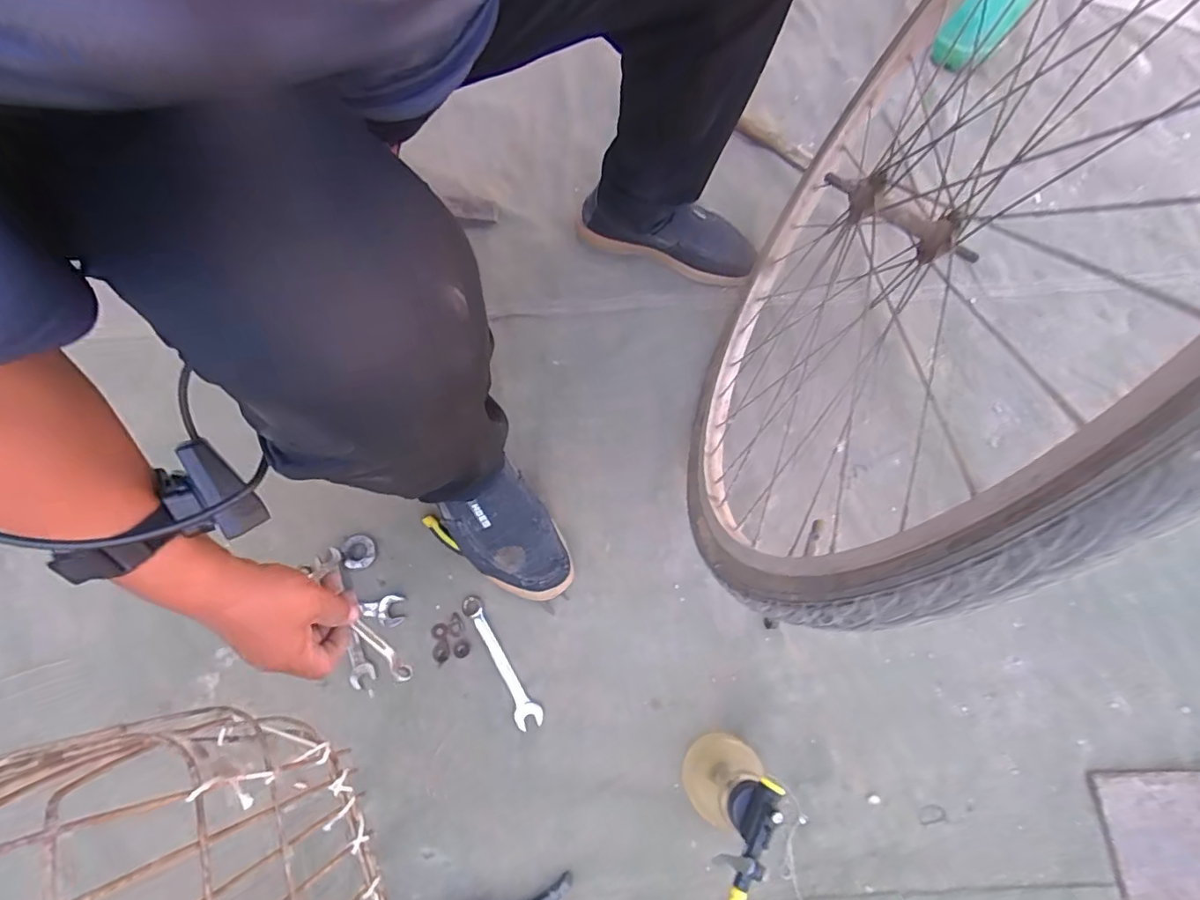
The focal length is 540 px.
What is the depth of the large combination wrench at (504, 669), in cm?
59.4
